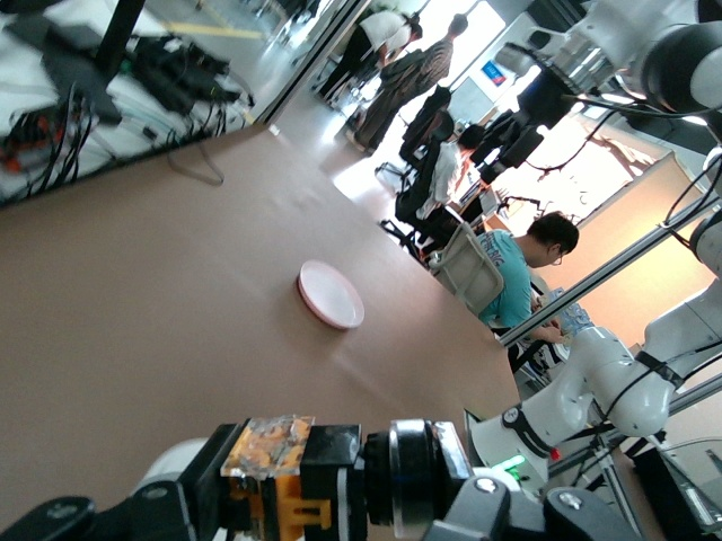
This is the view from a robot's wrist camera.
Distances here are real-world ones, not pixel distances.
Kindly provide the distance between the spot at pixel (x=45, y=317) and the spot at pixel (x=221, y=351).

The spot at pixel (x=221, y=351) lies at a distance from the spot at pixel (x=45, y=317) of about 24.0 cm.

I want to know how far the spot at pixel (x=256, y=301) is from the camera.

Looking through the camera, the spot at pixel (x=256, y=301) is about 83.1 cm away.

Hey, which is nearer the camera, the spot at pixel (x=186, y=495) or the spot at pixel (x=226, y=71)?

Checking the spot at pixel (x=186, y=495) against the spot at pixel (x=226, y=71), the one with less depth is the spot at pixel (x=186, y=495).

